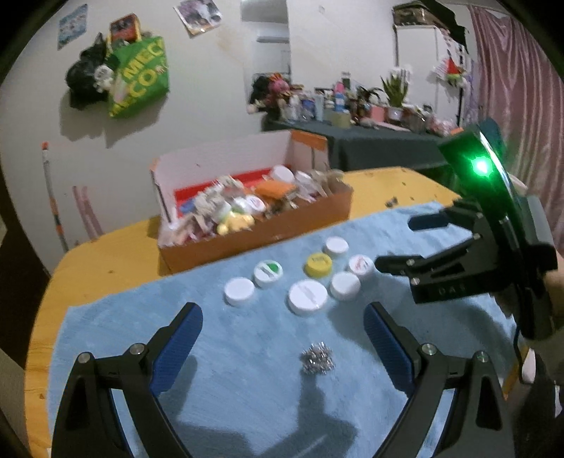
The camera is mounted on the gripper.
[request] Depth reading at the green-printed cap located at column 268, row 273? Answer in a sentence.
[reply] The z-distance from the camera to the green-printed cap located at column 268, row 273 is 22.8 centimetres.
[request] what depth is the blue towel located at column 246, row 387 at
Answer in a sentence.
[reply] The camera is separated from the blue towel located at column 246, row 387 by 14.5 centimetres.
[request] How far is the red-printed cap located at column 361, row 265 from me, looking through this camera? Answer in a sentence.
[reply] The camera sees the red-printed cap located at column 361, row 265 at a depth of 23.0 centimetres.
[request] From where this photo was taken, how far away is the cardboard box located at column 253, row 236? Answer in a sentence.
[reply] The cardboard box located at column 253, row 236 lies at roughly 26.2 centimetres from the camera.
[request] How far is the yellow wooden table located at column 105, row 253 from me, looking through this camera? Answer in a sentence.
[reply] The estimated depth of the yellow wooden table located at column 105, row 253 from the camera is 29.7 centimetres.
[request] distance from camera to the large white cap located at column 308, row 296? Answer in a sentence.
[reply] Looking through the camera, the large white cap located at column 308, row 296 is about 20.2 centimetres away.
